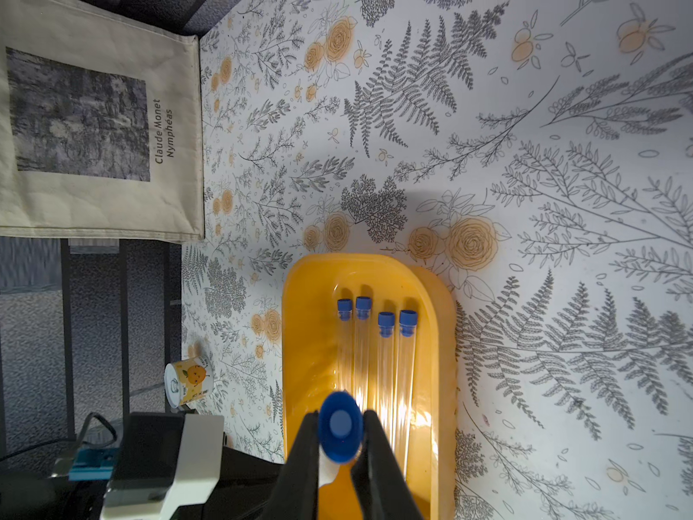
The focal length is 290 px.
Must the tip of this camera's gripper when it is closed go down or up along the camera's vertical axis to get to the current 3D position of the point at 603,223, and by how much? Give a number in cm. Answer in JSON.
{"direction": "up", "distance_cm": 7.2}

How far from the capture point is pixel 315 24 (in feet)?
1.126

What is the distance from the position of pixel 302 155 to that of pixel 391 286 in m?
0.194

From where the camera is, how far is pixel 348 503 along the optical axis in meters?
0.287

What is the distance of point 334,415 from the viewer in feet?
0.276

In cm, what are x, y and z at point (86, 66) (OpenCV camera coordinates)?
(-41.9, -28.9, 45.3)

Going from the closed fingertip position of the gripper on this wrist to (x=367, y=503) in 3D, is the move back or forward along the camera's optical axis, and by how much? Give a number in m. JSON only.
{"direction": "back", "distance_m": 0.017}

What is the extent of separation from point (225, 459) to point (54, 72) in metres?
0.585

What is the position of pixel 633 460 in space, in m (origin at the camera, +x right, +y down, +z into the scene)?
(0.172, 0.113, 0.180)

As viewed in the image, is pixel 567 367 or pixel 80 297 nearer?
pixel 567 367

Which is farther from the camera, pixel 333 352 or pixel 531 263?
pixel 333 352

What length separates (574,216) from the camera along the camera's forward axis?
0.639ft

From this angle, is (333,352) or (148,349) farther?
(148,349)

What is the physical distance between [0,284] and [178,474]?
64.3 cm

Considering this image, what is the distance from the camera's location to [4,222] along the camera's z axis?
41.4 cm

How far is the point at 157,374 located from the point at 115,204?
1.310 feet

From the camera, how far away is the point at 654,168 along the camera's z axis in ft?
0.563

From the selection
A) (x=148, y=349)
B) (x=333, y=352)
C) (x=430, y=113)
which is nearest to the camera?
(x=430, y=113)

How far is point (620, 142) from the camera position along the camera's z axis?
0.591 ft

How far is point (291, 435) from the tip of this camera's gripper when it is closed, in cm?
23.6

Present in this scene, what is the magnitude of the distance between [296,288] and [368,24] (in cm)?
25.7

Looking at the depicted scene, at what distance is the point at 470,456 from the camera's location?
24.1 centimetres

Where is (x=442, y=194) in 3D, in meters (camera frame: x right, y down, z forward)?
(0.081, -0.051, 0.251)

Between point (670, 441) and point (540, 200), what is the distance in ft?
0.483

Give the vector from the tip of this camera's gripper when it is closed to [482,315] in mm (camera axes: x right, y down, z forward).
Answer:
(109, -11, 138)

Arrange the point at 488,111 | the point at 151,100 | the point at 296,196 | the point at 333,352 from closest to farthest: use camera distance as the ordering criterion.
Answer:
the point at 488,111, the point at 333,352, the point at 296,196, the point at 151,100

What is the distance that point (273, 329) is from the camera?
1.358 ft
